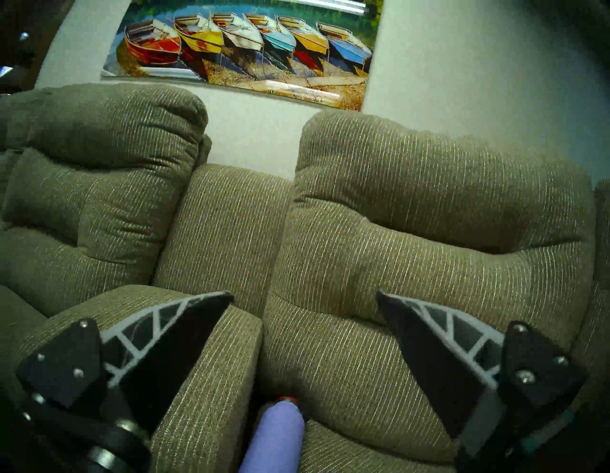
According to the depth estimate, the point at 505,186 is 14.9 inches from the camera.
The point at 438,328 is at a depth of 2.8 inches.
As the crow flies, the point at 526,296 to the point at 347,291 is 12.3 inches.
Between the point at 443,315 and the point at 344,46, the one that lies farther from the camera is the point at 344,46.
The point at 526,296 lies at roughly 12.5 inches from the camera.
